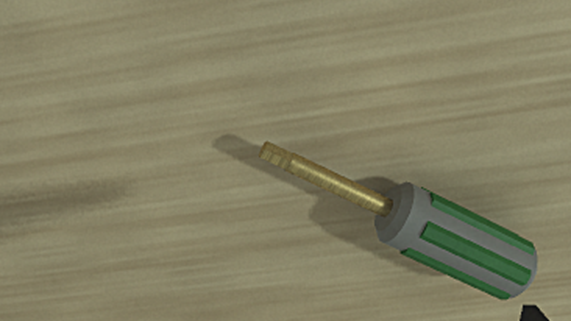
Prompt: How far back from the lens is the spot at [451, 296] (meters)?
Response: Roughly 0.231 meters from the viewpoint.

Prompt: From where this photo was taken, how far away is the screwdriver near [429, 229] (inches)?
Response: It's roughly 7.3 inches from the lens.

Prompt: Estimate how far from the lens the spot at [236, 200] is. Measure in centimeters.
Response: Roughly 21.2 centimeters.

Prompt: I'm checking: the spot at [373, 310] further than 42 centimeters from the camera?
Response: No

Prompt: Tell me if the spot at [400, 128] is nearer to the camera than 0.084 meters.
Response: No

